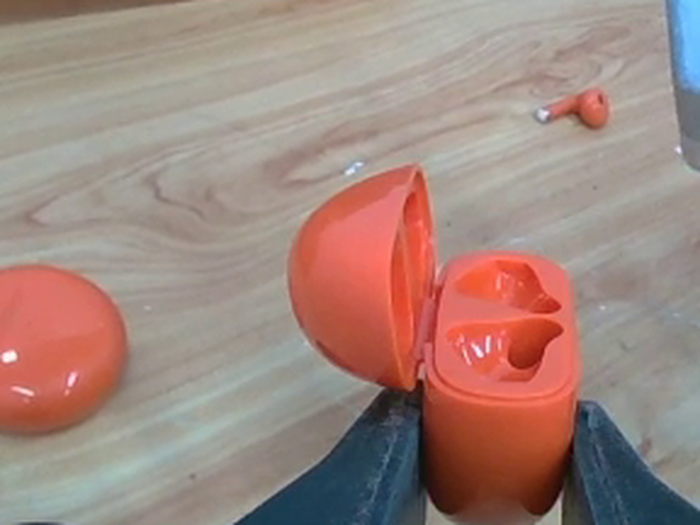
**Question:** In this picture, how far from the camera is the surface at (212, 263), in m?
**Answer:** 0.321

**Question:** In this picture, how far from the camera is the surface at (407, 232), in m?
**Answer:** 0.127

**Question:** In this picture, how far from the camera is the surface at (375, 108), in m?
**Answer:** 0.383

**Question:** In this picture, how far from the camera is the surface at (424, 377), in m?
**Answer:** 0.121

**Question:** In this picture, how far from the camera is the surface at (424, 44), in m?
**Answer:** 0.414

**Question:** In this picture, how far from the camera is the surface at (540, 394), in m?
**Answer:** 0.114

